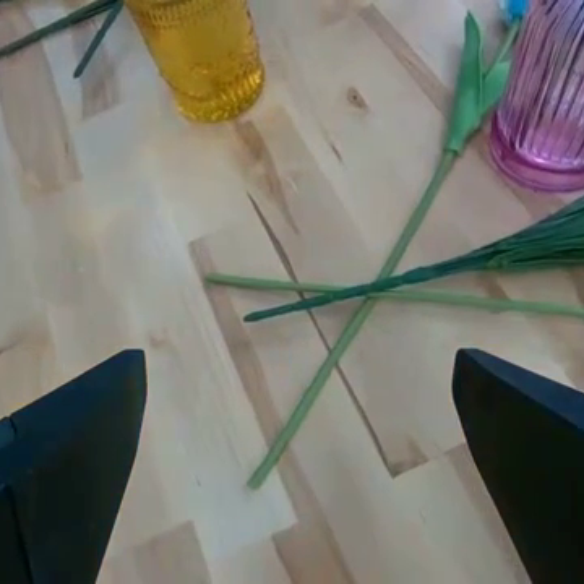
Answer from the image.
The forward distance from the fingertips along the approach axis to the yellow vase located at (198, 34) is 0.208 m.
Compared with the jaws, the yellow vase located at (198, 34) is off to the left.
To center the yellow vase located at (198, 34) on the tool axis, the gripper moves 0.045 m left and 0.083 m up.
